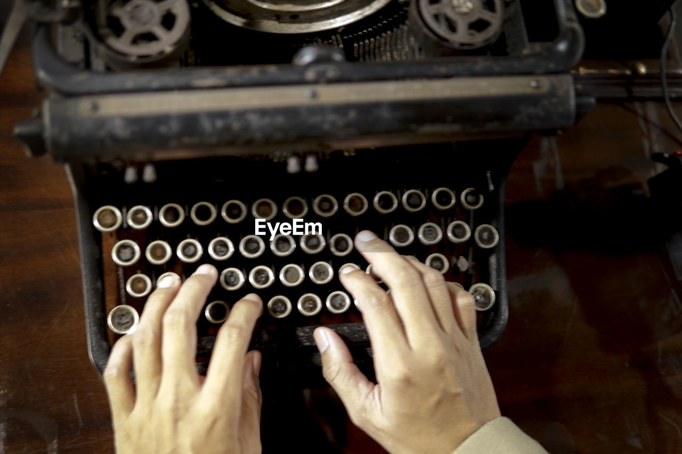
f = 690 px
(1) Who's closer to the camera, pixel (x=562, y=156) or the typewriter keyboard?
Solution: The typewriter keyboard.
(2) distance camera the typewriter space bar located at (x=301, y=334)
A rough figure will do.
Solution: 428 millimetres.
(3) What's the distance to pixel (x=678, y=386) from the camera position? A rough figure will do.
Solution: 481 millimetres.
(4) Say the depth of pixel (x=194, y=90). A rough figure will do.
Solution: 350 millimetres.
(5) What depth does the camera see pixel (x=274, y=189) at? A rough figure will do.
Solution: 436 millimetres.
